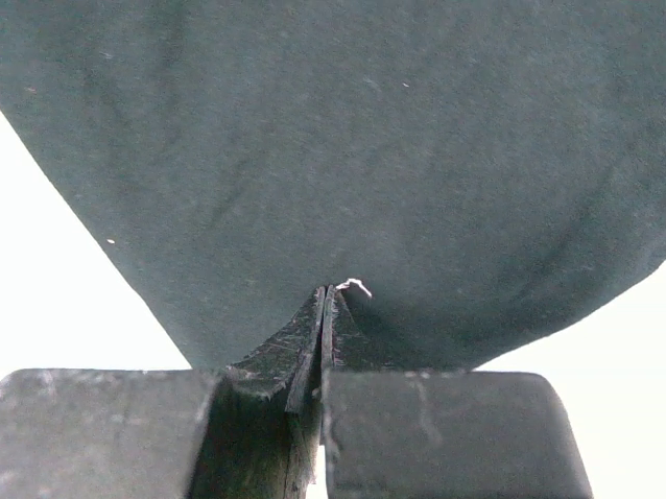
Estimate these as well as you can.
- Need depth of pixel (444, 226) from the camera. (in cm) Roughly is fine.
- 12 centimetres
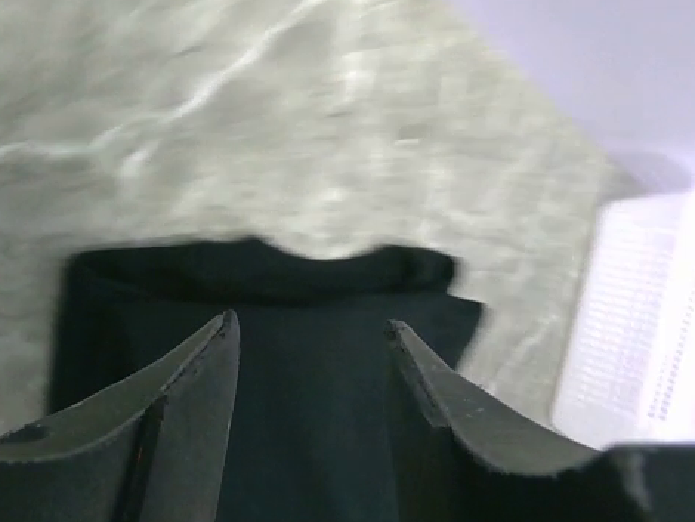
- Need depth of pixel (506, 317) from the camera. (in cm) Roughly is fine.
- 55 centimetres
